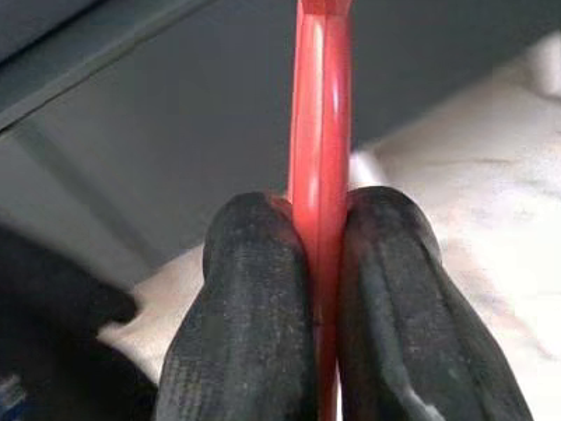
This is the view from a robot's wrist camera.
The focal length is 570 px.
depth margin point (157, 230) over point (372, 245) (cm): 79.5
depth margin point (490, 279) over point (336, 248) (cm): 80.7
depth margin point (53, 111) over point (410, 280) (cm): 63.8
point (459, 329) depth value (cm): 6.2
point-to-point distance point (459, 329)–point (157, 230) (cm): 83.4
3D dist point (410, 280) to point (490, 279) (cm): 88.3
